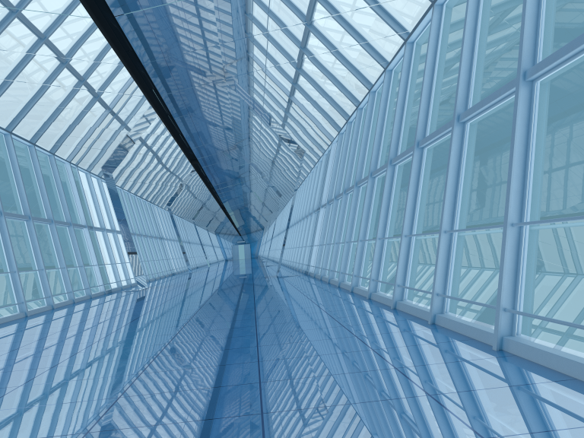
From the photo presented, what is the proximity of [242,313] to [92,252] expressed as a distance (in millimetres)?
13571

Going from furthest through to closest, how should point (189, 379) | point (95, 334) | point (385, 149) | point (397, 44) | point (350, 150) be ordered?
1. point (385, 149)
2. point (350, 150)
3. point (397, 44)
4. point (95, 334)
5. point (189, 379)

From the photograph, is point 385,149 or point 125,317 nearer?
point 125,317

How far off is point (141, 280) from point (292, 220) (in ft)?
19.2

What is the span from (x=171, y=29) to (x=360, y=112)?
10.6 m

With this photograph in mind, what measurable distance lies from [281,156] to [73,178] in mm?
7399

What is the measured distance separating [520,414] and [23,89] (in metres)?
10.2

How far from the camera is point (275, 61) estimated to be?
10.7 meters

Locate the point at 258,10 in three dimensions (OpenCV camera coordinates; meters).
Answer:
(-0.44, -2.64, 8.03)

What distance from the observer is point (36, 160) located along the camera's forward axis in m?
19.3

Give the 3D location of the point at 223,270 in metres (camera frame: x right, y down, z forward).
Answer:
(-4.24, 2.98, 42.72)

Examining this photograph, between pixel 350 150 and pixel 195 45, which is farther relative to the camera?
pixel 350 150

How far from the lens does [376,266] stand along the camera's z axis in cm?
1169

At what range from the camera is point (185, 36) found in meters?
8.25

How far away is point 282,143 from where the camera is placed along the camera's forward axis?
20522 millimetres

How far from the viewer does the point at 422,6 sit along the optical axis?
9916 millimetres

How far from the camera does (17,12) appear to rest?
703 cm

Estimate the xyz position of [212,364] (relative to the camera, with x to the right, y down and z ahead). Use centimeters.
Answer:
(-70, 121, 627)

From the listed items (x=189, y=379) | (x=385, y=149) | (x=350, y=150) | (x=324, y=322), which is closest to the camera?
(x=189, y=379)

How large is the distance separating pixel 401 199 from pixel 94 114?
1263cm

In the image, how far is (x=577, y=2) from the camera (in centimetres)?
3788

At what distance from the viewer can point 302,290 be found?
15692mm

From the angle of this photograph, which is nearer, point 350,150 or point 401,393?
point 401,393
